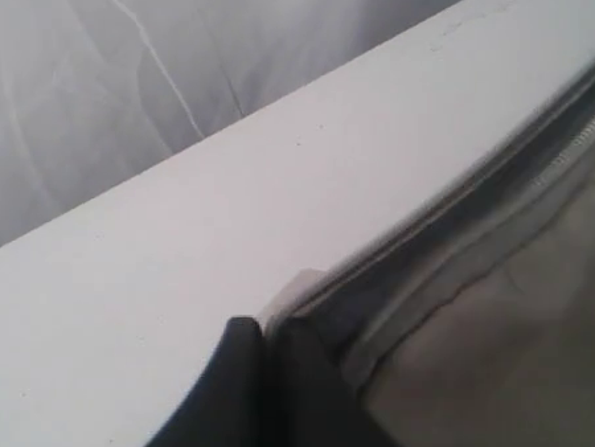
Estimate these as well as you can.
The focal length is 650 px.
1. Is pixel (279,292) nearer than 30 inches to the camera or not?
yes
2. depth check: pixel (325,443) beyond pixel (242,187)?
no
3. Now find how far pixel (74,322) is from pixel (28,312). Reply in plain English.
~1.9 inches
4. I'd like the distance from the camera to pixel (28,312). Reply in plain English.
It's about 20.0 inches away.
